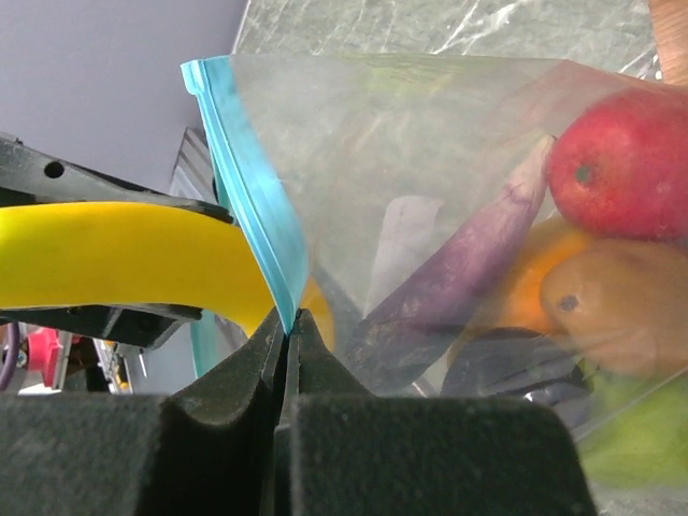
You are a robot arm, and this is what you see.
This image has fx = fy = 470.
point (199, 282)-point (498, 36) closer to camera - point (199, 282)
point (170, 232)–point (199, 282) distance - 1.9 cm
point (59, 152) observed depth - 64.2 cm
camera range to point (113, 232) - 13.5 cm
